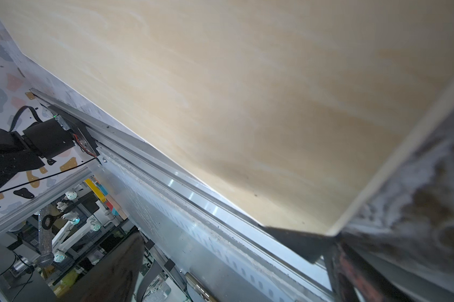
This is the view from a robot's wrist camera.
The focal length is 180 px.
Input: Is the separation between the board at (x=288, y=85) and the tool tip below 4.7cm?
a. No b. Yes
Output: a
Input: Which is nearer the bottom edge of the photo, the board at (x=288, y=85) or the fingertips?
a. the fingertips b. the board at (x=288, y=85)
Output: a
